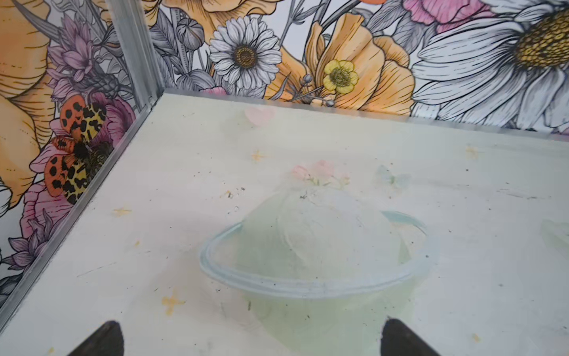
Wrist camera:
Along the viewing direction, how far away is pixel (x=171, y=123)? That's 43.3 cm.
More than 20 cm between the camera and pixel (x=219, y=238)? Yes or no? Yes
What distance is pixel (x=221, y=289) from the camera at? Somewhere near 27.4 cm.
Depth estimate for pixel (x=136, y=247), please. Around 29.1 cm.
